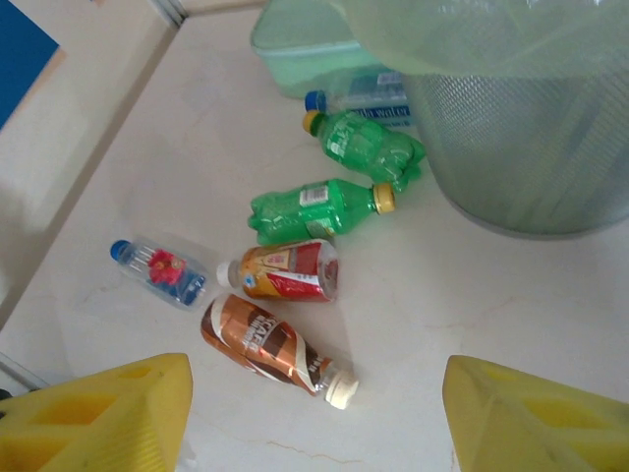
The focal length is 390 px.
> If a vertical line is drawn on the image halfway between the small blue-capped bottle at column 173, row 275 and the green bottle at column 326, row 208, is the green bottle at column 326, row 208 to its right or left?
right
> To nudge the small blue-capped bottle at column 173, row 275 with the gripper, which way should the gripper head, right or left, from the camera's view?
left
